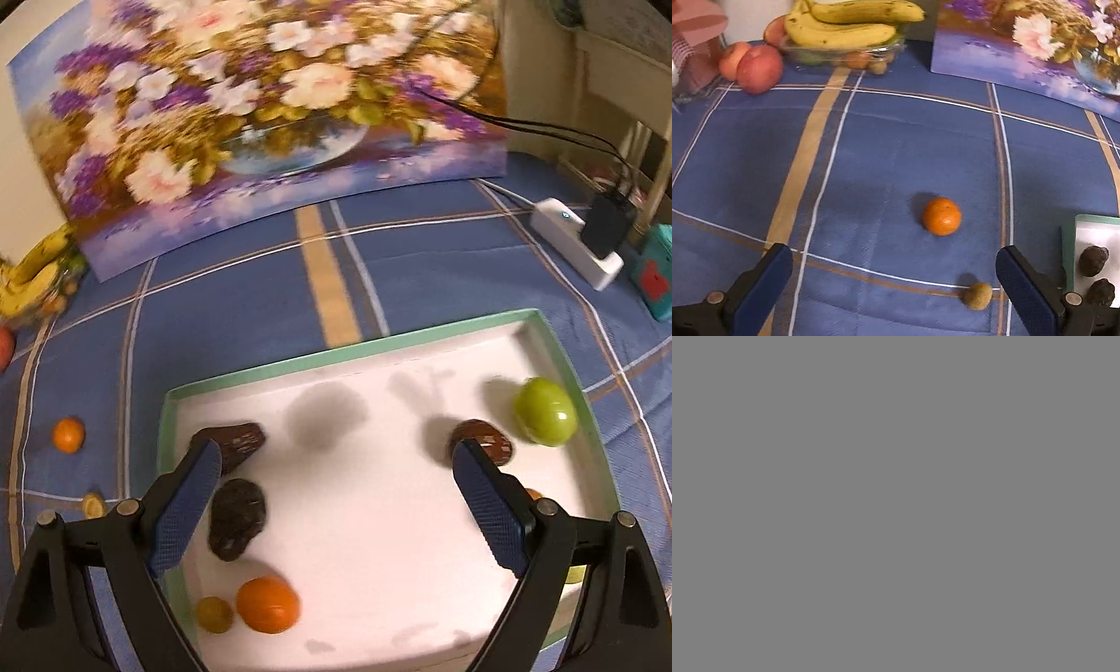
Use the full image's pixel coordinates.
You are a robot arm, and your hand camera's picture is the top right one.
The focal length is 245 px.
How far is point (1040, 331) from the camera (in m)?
0.06
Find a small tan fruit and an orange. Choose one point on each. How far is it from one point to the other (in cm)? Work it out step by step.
Small tan fruit: pixel (978, 296), depth ≈ 17.9 cm
Orange: pixel (941, 216), depth ≈ 21.0 cm
Gap in the image plane ≈ 7.2 cm
Depth gap = 21.0 − 17.9 = 3.1 cm
Distance = √(gap in the image plane² + depth gap²) = √(7.2² + 3.1²) = 7.8 cm
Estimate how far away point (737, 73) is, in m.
0.29
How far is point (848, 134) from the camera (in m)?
0.28
